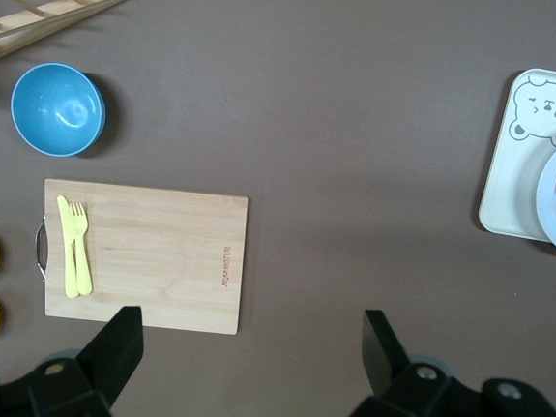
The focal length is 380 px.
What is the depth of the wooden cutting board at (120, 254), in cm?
63.1
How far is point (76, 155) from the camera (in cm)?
60.4
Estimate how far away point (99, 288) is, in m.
0.626
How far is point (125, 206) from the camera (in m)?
0.604
